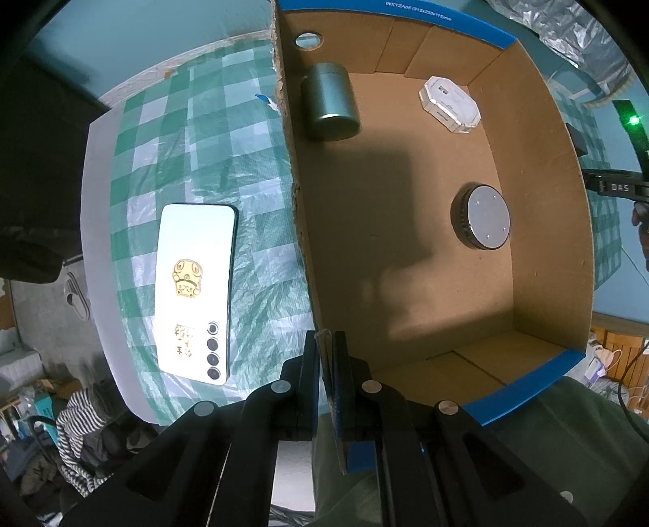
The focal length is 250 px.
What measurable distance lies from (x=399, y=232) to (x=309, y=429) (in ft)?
0.580

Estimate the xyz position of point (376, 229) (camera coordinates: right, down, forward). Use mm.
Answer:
(45, -36, 203)

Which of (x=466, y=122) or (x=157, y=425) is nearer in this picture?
(x=466, y=122)

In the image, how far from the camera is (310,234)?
7.82 inches

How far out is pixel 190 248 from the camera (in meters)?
0.191

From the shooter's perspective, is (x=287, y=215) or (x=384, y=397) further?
(x=287, y=215)

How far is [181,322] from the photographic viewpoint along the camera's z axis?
0.636 ft

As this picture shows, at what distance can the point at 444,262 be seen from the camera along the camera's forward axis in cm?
20.9

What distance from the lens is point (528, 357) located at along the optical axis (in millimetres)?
156

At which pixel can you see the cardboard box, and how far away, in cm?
(405,227), 20.5 cm

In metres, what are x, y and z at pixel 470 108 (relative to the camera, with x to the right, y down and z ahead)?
(0.154, -0.172, 0.182)

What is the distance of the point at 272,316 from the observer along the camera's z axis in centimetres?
20.3

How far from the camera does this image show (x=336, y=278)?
0.202 meters

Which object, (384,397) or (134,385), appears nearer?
(384,397)

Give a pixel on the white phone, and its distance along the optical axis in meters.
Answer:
(193, 292), 0.193 meters

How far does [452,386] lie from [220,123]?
30.0 centimetres

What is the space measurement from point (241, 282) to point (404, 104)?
232 mm

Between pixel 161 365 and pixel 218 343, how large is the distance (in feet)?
0.239

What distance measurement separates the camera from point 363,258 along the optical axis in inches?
8.00
